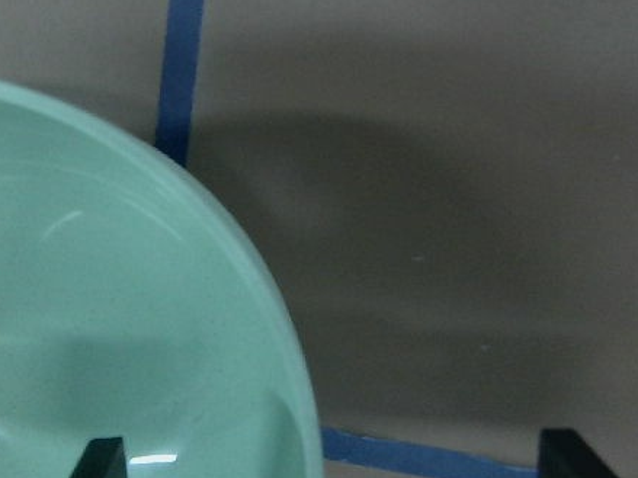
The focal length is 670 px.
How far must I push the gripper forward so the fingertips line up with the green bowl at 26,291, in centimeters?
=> Approx. 2.9 cm.
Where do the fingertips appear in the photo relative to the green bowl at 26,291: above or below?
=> Below.
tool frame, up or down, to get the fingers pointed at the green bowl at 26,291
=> Up.
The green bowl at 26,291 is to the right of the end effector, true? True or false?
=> False.
